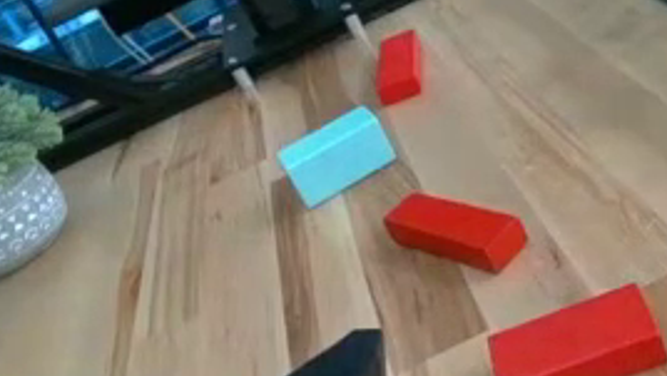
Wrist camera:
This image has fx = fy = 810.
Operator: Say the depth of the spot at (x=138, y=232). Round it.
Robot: 58 cm.
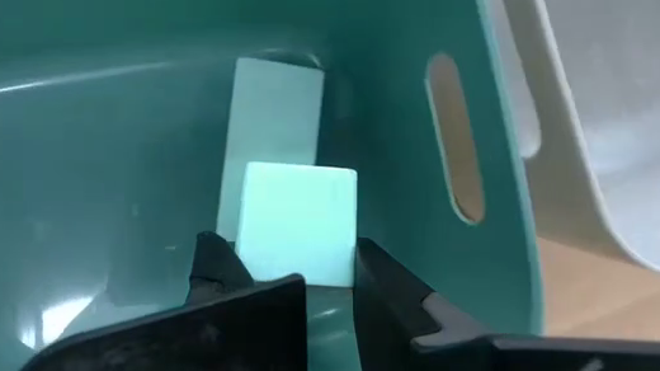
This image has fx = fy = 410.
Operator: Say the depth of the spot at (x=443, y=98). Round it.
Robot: 12 cm.
